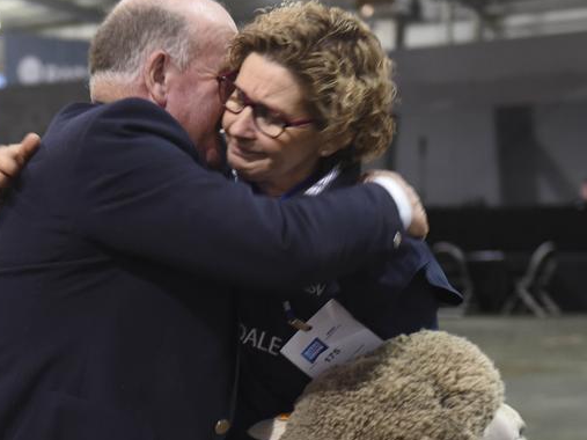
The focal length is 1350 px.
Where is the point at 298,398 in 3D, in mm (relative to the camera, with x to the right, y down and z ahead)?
(7, 278, 2100)

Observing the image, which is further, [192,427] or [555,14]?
[555,14]

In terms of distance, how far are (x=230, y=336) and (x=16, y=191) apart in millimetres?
377

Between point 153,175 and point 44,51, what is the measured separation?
21166mm

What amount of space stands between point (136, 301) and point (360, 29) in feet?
1.75

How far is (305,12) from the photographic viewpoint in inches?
78.5

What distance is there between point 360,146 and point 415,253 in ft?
0.59

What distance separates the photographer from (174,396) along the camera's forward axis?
187 cm

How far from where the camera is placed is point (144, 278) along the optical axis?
1.85 metres

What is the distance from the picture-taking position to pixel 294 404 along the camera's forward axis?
2114mm

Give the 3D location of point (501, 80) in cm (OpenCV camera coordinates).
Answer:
(260, -175, 1758)

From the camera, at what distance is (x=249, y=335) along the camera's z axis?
2.04 metres

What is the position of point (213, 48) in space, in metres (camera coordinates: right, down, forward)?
(-0.12, -0.26, 2.06)

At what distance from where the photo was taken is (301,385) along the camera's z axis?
2.10m

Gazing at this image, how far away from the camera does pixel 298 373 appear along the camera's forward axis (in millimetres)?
2086

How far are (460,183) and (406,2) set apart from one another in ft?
28.2

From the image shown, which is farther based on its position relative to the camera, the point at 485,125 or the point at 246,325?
the point at 485,125

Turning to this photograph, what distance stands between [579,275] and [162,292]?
60.1 ft

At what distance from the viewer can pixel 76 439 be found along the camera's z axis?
5.96 ft

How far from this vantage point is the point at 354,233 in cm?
182

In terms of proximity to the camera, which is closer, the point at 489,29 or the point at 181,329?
the point at 181,329
